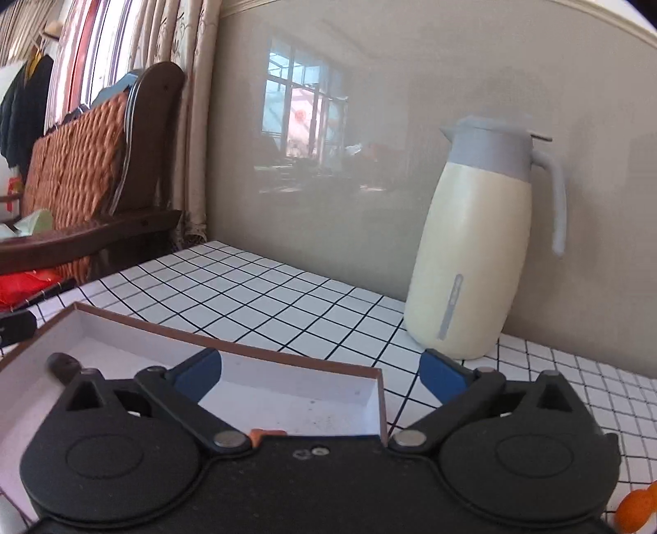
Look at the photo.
* **how much farther the spot at column 254, row 259 is than the checked table seen at column 288, row 304:** 14 centimeters.
* **nearest pick (the cream thermos jug seen at column 472, row 254, the spot at column 280, row 258):** The cream thermos jug seen at column 472, row 254.
* **measured depth of the spot at column 557, row 139:** 30 centimeters.
* **farther from viewpoint the spot at column 261, row 376 vs the spot at column 387, row 133:** The spot at column 387, row 133.
* **depth to the spot at column 458, row 328:** 31 centimeters.
